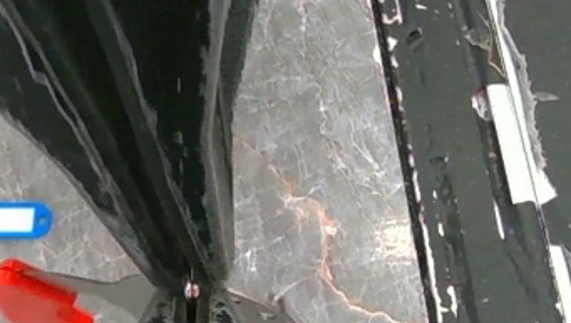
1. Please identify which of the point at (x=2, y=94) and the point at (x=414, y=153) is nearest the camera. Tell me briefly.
The point at (x=2, y=94) sits closer.
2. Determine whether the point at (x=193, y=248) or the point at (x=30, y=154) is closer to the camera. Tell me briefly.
That would be the point at (x=193, y=248).
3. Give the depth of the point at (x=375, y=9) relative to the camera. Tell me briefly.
Close to 0.451 meters.
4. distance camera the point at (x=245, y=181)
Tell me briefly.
It's about 0.416 meters away.
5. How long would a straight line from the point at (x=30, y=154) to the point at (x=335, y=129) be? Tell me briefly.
Around 0.187 meters, point to point.
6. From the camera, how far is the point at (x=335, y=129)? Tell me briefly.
Close to 0.421 meters.
